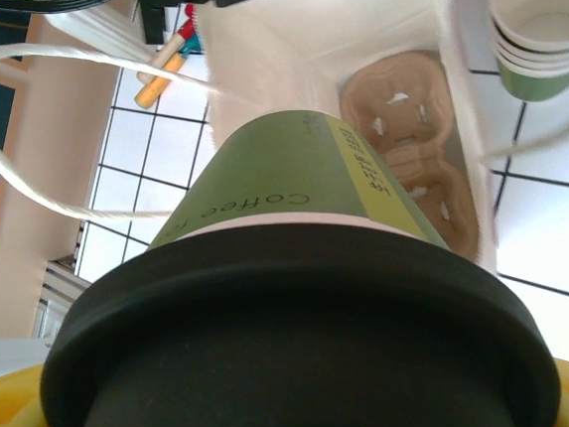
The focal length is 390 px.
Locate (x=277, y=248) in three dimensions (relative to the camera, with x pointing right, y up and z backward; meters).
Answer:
(-0.001, -0.005, -0.051)

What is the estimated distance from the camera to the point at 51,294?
710mm

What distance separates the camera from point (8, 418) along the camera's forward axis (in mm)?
67

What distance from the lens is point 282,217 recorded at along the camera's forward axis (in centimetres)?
6.0

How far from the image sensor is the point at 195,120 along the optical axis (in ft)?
1.914

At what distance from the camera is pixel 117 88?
2.189ft

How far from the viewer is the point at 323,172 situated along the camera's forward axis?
7.9cm

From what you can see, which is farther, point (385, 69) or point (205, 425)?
point (385, 69)

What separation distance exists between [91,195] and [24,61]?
0.746 feet

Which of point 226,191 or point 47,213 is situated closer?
point 226,191

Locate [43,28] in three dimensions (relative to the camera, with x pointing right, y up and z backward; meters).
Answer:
(-0.382, 0.293, -0.623)

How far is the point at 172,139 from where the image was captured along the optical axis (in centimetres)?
60.1

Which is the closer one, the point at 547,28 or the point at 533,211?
the point at 547,28

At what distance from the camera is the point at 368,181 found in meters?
0.082

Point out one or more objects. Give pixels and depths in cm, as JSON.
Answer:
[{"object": "brown moulded cup carrier", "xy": [416, 148], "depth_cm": 39.5}, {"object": "takeout coffee", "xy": [297, 208], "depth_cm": 6.3}]

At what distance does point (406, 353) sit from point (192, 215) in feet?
0.143

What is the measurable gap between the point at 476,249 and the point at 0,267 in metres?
0.716

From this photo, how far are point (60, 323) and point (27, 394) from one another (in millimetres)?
730
